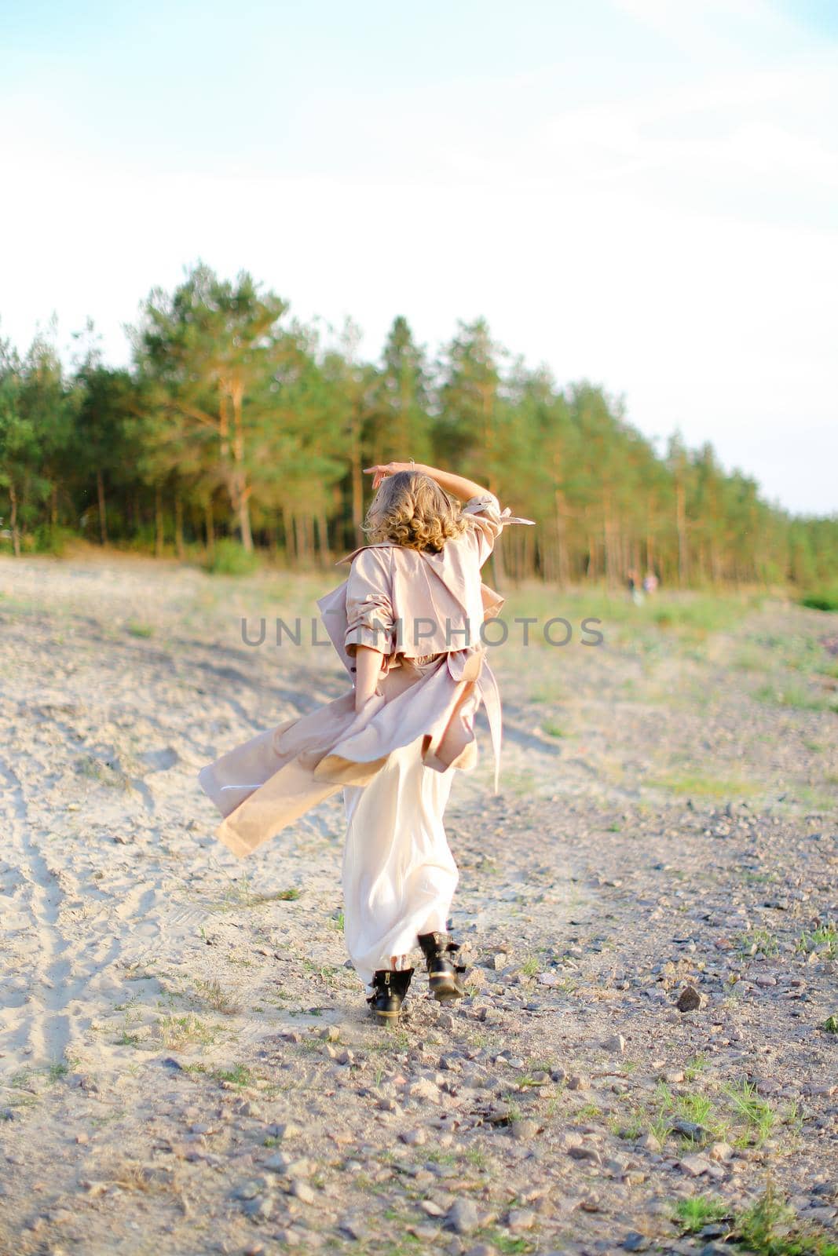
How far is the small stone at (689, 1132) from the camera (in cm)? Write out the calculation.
Endpoints: (672, 1124), (706, 1135)
True size: about 11.8 cm
Apparent size = sqrt((706 - 672)^2 + (1135 - 1124)^2) = 36 px
Focal length: about 980 px
Distance from the camera = focal length * true size / apparent size = 980 * 11.8 / 36 = 321.2 cm
